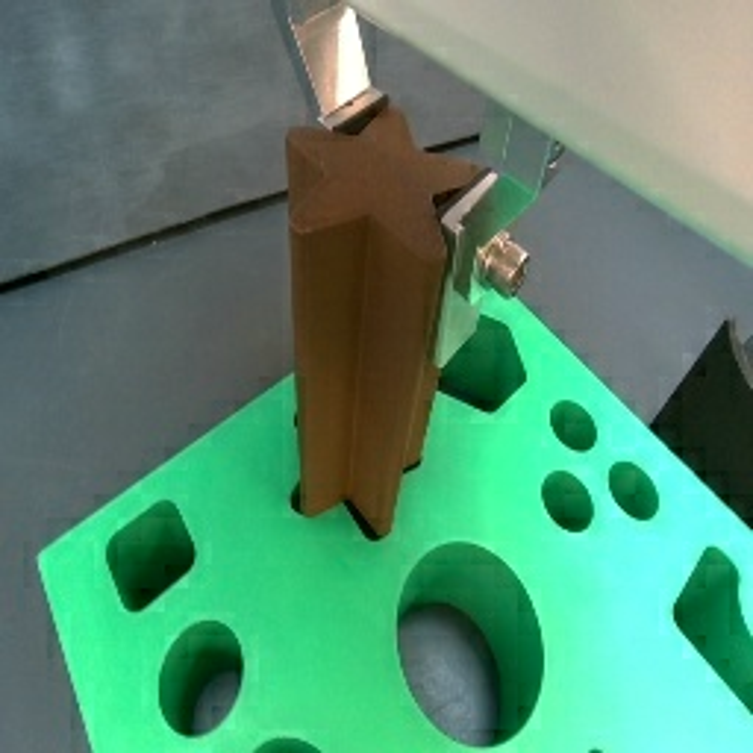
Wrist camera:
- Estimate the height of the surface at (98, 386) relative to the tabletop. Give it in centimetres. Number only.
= 0.0
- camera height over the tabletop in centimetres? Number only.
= 21.1
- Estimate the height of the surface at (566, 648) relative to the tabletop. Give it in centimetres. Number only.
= 4.6
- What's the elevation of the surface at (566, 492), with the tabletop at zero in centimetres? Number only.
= 3.9
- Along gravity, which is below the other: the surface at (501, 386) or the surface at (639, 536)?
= surface at (501, 386)
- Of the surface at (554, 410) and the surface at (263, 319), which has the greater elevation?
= surface at (554, 410)
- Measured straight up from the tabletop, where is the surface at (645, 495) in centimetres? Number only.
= 4.0
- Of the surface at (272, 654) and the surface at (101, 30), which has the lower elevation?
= surface at (272, 654)
